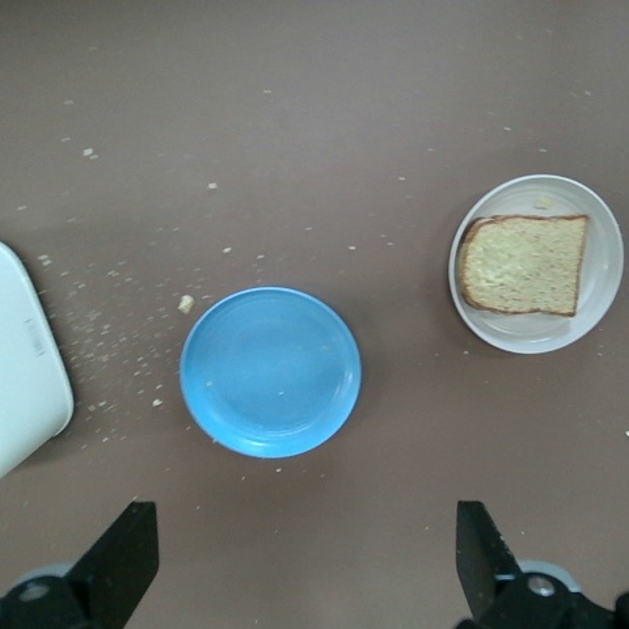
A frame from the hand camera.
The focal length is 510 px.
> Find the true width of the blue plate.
about 19.8 centimeters
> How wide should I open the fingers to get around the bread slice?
about 13.7 centimeters
